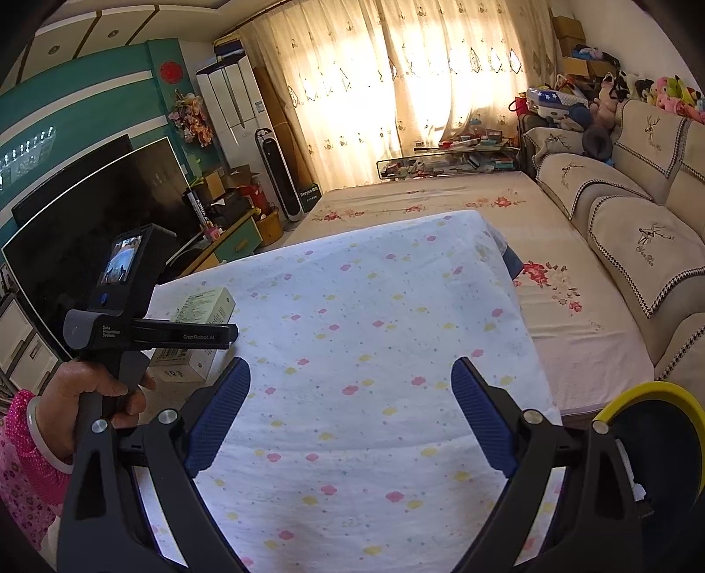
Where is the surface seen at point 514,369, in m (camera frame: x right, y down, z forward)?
(0.116, 0.057, 0.160)

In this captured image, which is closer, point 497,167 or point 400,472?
point 400,472

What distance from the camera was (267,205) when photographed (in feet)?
7.656

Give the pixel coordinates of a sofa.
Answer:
(639, 221)

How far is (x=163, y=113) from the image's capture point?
1573 mm

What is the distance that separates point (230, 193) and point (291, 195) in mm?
596

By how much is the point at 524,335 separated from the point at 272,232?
7.577ft

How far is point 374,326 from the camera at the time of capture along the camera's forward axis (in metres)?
0.233

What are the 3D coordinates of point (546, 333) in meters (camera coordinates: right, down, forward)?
(0.637, 0.146, 0.702)

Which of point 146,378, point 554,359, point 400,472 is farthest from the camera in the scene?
point 554,359

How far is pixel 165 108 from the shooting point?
5.094 feet

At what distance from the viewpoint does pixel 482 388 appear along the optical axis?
0.278 ft

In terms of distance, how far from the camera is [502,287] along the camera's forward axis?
212 mm

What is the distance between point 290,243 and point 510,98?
92.60 inches

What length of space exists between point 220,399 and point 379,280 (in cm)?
20.7

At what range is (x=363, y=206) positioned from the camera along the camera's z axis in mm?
1908

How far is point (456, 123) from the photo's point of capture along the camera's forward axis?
2052 millimetres

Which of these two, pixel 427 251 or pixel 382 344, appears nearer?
pixel 382 344
